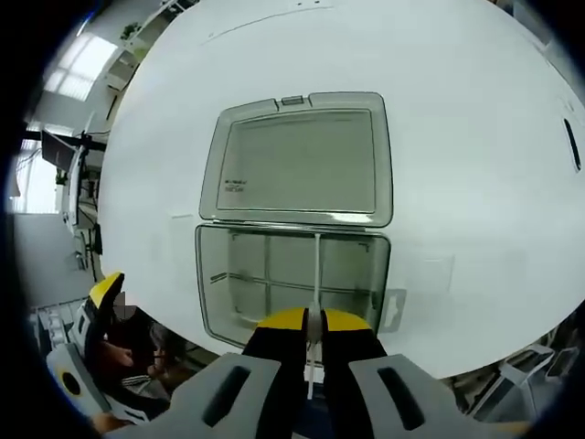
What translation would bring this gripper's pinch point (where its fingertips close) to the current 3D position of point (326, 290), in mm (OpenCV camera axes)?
(6, 9, 48)

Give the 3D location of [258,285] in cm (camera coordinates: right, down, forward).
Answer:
(-5.2, 6.6, 19.1)

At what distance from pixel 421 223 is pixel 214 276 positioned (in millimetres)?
209

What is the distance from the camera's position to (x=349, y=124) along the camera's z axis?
0.149m

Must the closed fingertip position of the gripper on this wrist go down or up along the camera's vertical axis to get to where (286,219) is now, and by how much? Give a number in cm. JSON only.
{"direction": "up", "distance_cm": 5.8}

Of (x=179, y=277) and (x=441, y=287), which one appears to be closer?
(x=441, y=287)

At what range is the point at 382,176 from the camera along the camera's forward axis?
0.135 meters

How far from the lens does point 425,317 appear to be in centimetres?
15.3

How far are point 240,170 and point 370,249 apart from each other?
0.458 ft

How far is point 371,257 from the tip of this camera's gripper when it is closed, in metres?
0.065

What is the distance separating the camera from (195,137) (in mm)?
214

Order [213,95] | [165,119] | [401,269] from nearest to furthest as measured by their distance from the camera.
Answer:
[401,269] → [213,95] → [165,119]

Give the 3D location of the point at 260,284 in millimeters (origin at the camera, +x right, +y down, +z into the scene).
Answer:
(-50, 65, 190)

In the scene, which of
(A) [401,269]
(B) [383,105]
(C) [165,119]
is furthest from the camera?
(C) [165,119]

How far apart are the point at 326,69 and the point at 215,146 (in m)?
0.155

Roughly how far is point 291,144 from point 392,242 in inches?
5.04

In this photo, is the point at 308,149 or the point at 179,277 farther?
the point at 179,277

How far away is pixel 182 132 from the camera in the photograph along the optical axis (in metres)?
0.221

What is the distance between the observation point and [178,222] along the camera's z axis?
0.220 meters

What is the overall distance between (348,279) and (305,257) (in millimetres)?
45

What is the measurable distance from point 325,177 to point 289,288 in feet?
0.364

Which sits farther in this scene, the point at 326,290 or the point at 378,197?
the point at 326,290

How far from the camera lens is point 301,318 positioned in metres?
0.091

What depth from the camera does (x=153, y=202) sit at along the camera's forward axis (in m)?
0.237

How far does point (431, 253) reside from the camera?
0.503ft

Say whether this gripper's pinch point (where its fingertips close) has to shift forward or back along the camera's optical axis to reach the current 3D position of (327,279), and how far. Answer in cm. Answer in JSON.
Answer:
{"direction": "forward", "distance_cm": 4.7}

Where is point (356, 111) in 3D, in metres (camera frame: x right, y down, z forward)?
(0.042, -0.097, 0.144)
